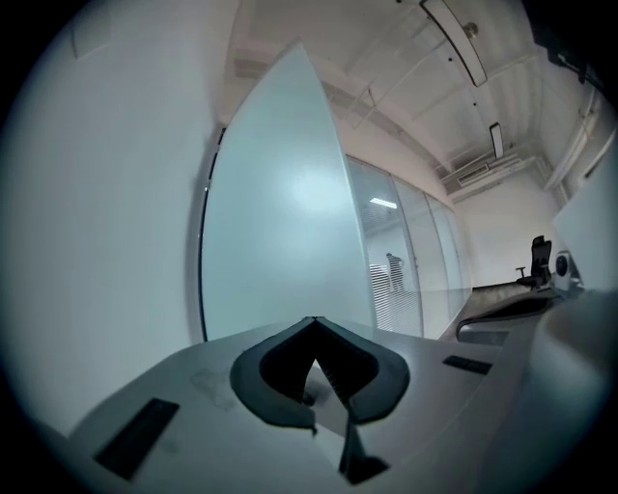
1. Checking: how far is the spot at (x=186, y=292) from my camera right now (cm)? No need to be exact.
Looks like 59 cm.
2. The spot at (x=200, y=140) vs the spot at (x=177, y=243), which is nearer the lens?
Closer: the spot at (x=177, y=243)
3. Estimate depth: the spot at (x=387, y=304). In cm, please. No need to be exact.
Estimated at 117 cm.
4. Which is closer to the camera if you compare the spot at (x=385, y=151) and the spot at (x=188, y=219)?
The nearer one is the spot at (x=188, y=219).
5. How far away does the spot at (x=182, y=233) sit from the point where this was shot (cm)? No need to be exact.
That's 60 cm.
